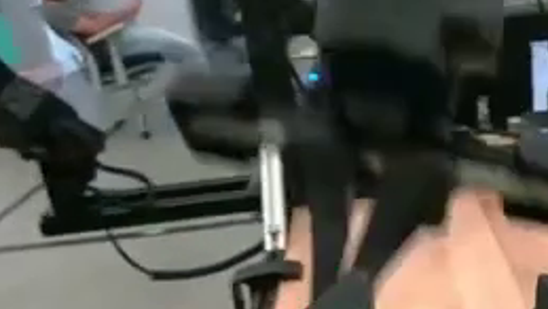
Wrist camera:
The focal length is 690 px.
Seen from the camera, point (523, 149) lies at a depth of 279 millimetres.
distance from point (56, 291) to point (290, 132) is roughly 2488 millimetres
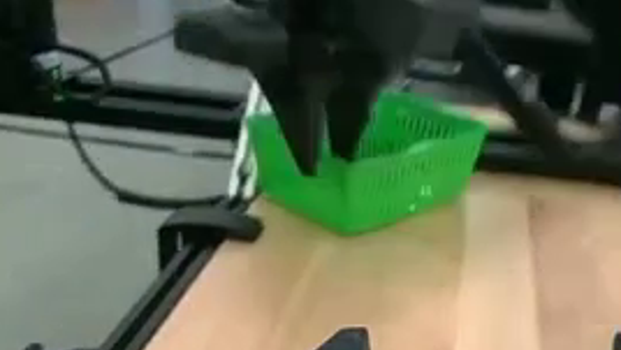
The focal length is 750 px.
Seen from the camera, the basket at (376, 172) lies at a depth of 476 millimetres.
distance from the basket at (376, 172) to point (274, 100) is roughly 86 millimetres
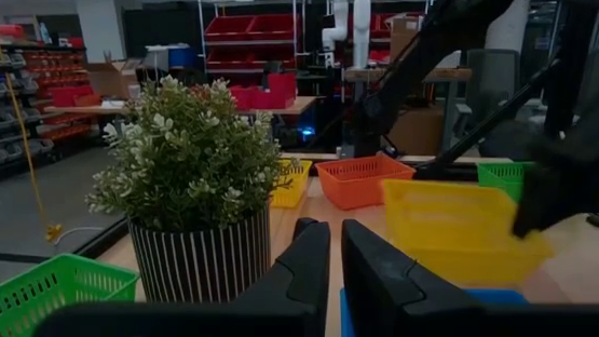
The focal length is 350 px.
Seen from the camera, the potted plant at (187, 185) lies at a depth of 279 millimetres.
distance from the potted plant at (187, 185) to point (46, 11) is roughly 4280 millimetres
